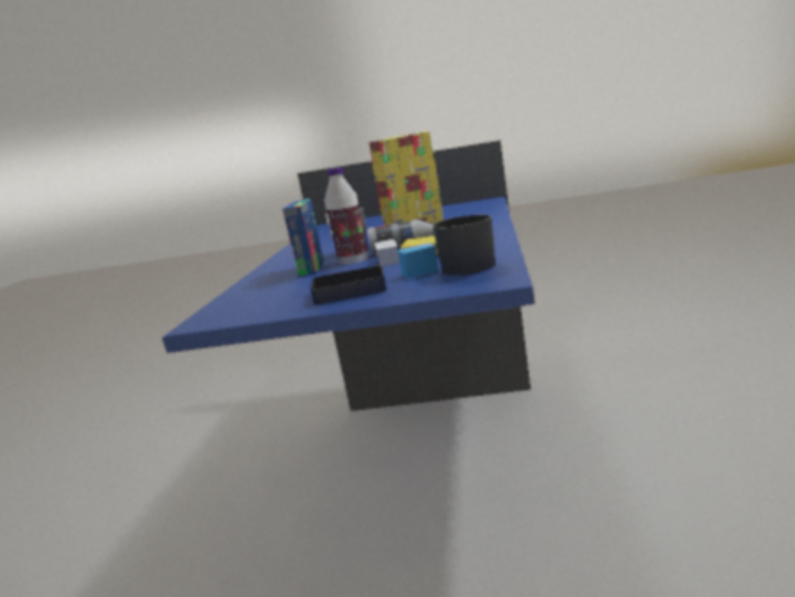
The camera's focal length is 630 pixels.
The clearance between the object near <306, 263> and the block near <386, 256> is 125 mm.
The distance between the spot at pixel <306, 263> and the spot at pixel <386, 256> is 163 mm.
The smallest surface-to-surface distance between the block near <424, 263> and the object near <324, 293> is 33 mm.
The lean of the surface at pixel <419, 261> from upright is 0°.
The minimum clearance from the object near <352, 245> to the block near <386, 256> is 37 mm.
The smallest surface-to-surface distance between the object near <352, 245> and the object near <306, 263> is 34 mm.
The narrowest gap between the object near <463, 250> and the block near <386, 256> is 134 mm.
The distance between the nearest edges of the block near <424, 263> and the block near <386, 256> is 104 mm.
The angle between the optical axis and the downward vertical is 75°.
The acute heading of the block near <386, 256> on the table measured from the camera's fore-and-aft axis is 2°.
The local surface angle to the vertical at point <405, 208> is 0°.
